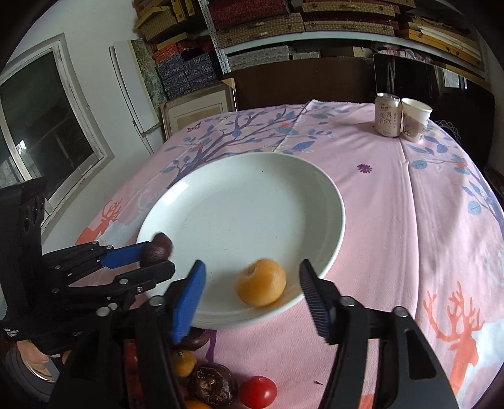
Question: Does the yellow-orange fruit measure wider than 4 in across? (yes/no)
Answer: no

